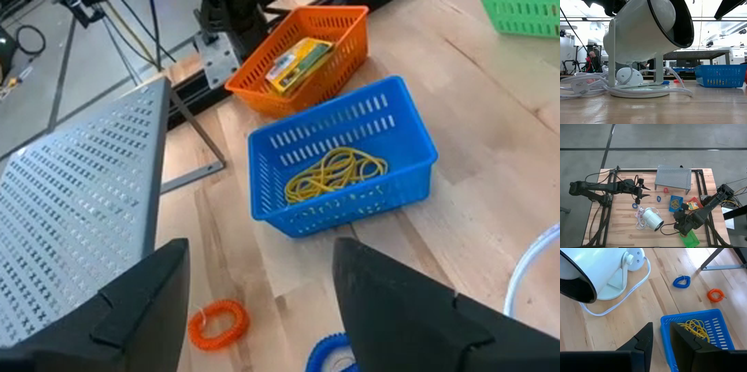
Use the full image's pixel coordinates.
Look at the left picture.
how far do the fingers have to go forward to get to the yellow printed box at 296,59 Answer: Roughly 17 in ahead of the tips.
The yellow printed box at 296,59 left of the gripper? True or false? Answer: False.
